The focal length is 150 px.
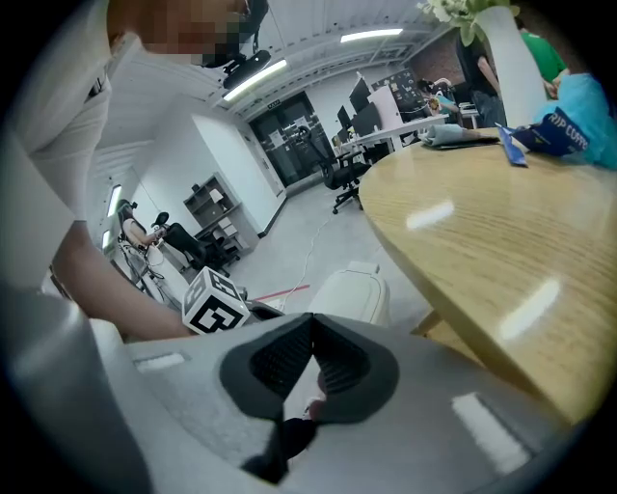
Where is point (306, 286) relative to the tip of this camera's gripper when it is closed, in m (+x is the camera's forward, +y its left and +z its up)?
(0.988, 0.037, -0.285)

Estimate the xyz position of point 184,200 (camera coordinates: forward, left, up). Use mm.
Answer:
(2055, 2266, 750)

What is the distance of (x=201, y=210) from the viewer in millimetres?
2146

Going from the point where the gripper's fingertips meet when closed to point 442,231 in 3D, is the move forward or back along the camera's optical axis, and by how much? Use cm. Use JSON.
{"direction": "back", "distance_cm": 4.9}

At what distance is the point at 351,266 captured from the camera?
1.618 ft

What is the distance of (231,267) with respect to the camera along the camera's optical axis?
205.1 centimetres

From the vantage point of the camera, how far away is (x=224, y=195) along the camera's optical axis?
1.97m

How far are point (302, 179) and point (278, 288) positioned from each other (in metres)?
3.87

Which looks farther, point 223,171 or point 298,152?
point 298,152

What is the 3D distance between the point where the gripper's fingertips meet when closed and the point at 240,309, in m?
0.11

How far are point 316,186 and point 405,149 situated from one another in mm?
3786

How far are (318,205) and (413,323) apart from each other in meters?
2.22

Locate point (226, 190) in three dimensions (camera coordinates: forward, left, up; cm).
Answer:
(196.0, 130.3, 78.7)

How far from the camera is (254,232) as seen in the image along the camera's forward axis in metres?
2.35

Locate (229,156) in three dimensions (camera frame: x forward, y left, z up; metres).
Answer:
(2.164, 1.450, 1.515)

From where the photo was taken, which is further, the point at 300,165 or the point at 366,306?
the point at 300,165

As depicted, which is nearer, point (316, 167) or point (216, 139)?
point (216, 139)

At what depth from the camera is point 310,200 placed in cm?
295.4

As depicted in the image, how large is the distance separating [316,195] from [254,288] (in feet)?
7.62

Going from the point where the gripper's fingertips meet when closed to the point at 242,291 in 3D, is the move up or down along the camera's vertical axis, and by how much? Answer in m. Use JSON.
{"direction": "down", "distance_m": 0.029}

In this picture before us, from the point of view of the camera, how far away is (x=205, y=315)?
0.483 ft

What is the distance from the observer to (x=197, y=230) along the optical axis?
2.35 metres

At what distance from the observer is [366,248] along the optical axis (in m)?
1.11

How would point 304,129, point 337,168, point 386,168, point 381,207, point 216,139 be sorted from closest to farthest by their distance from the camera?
point 381,207, point 386,168, point 304,129, point 216,139, point 337,168

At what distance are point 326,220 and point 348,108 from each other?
11.686 ft

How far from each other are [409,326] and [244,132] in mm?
4520

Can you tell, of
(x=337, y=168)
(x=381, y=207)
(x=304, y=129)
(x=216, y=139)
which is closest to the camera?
(x=381, y=207)
